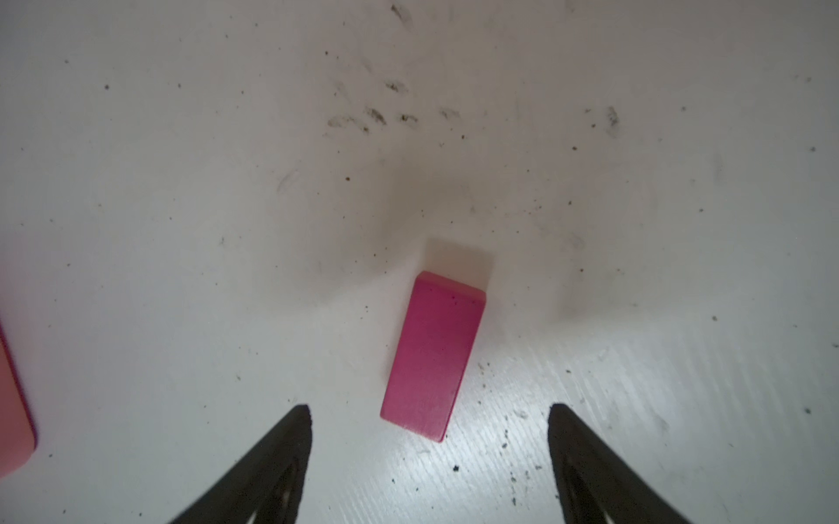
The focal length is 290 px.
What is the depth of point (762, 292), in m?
0.110
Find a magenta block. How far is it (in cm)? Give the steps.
Location: (434, 356)
Edge pixels: (397, 346), (465, 367)
Apparent size = sqrt((465 - 397)^2 + (367 - 346)^2) = 71 px
Physical size ≈ 2.9 cm
Depth = focal length * physical size / apparent size = 290 * 2.9 / 71 = 11.8 cm
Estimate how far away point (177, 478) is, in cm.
16.7
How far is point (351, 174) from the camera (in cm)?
13.4
